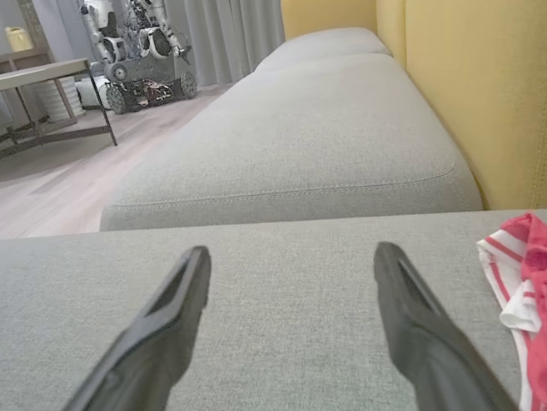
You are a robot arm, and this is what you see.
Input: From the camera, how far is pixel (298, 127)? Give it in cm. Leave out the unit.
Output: 68.6
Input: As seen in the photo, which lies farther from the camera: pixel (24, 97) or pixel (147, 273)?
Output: pixel (24, 97)
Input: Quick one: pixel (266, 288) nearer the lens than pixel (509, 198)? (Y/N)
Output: Y
